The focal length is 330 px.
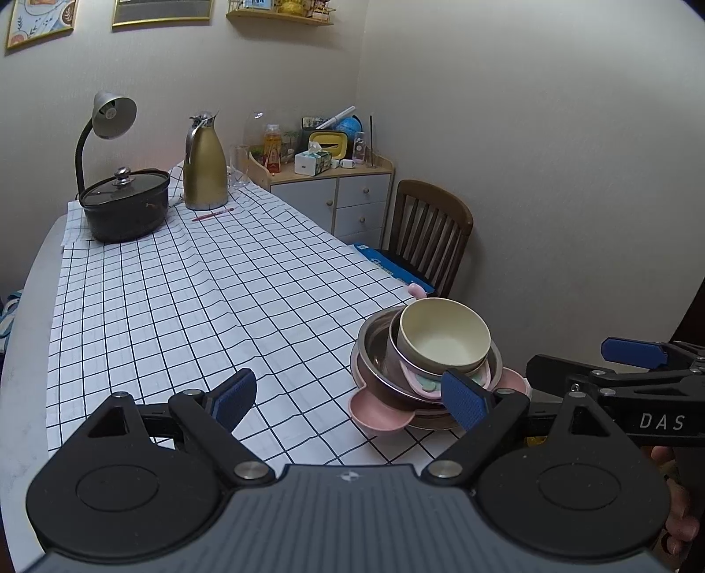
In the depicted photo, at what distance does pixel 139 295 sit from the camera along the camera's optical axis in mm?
515

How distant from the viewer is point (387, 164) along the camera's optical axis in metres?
1.35

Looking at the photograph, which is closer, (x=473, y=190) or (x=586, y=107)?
(x=586, y=107)

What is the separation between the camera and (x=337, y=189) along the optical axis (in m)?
1.22

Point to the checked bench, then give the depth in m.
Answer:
(185, 309), 0.504 m

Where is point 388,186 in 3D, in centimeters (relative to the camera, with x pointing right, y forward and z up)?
(17.5, 138.4, 46.6)

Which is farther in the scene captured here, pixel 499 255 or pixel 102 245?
pixel 499 255

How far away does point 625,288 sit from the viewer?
28.35 inches

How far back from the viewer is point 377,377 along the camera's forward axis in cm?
32.3

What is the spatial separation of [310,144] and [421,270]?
26.11 inches

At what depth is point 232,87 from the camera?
1.05m

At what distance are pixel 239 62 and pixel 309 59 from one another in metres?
0.32

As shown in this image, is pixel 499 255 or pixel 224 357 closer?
pixel 224 357

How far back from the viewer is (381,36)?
3.698ft

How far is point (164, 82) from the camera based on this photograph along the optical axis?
2.873ft

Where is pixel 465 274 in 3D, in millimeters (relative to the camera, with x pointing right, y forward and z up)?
(451, 1216, 74)

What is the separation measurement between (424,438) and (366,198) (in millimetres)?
1134

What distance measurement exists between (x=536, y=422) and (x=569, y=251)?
100.8 cm
